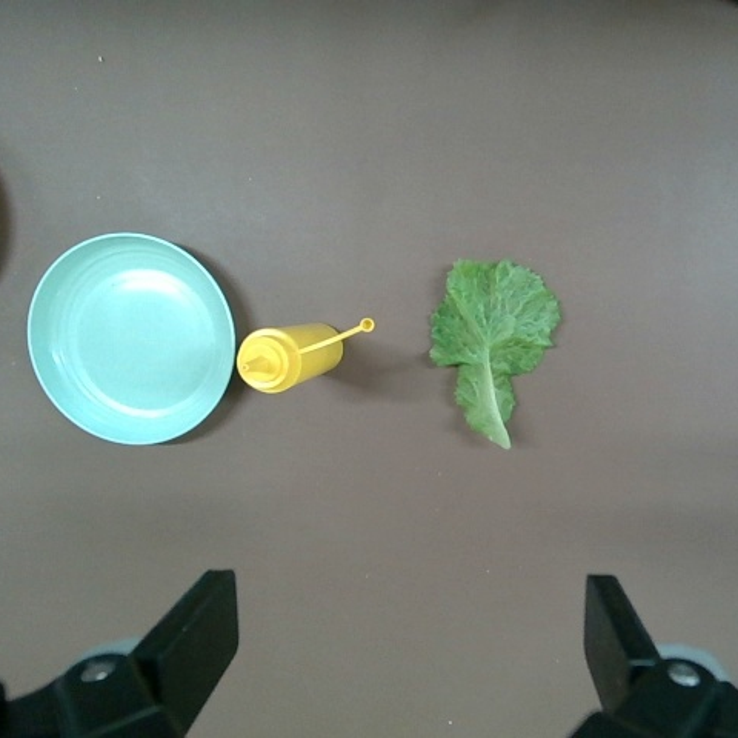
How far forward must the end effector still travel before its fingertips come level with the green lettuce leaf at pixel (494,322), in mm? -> 389 mm
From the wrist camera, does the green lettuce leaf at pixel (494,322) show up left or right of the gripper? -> right
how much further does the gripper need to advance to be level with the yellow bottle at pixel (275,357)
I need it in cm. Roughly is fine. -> 26 cm
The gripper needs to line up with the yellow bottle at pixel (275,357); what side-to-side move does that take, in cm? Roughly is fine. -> left: 11 cm
